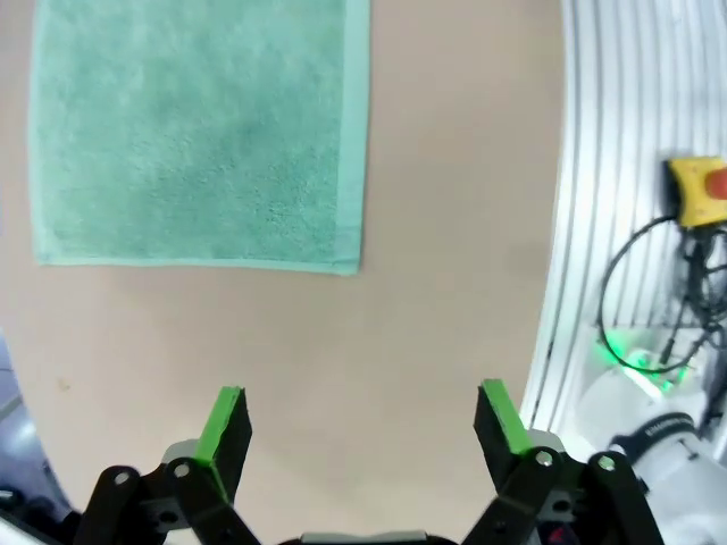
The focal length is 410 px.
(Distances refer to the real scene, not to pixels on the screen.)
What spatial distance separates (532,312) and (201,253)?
0.906 feet

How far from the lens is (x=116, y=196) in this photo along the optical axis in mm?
311

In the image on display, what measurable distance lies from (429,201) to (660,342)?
0.404 metres

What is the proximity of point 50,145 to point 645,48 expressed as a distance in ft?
2.179

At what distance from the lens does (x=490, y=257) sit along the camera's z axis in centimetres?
30.9

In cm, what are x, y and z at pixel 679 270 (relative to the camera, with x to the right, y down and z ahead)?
(42.7, -1.3, 43.7)

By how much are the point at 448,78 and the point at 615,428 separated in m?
0.421

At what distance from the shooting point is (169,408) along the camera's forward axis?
374 millimetres

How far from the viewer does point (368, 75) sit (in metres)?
0.274

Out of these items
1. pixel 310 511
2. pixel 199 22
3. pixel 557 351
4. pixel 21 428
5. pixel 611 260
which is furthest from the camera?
pixel 21 428

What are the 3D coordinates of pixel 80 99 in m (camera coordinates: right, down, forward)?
(-0.255, -0.164, 0.286)

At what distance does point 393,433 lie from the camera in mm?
363

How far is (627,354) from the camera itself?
454 millimetres

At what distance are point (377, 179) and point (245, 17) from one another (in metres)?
0.167

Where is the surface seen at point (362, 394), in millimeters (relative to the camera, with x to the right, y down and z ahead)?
(1, 100, 352)

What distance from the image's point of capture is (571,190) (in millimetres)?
422

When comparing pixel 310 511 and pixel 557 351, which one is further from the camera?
pixel 557 351

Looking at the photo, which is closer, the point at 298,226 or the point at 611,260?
the point at 298,226

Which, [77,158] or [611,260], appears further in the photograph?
[611,260]

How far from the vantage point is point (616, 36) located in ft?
1.176

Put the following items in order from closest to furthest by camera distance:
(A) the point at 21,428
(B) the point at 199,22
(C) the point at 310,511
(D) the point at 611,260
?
(B) the point at 199,22 < (C) the point at 310,511 < (D) the point at 611,260 < (A) the point at 21,428

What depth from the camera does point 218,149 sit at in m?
0.296

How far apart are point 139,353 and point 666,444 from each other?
1.812 ft
